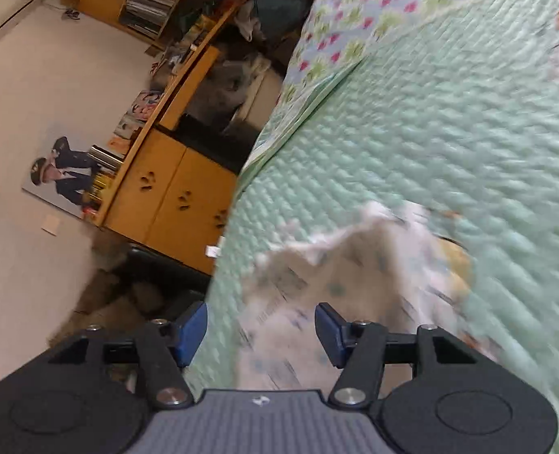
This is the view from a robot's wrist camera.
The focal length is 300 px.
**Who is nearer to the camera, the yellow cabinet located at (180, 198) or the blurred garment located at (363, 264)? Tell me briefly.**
The blurred garment is nearer.

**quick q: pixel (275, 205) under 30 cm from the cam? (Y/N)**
N

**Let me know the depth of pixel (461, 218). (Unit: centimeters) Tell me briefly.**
It's about 19.4 cm away.

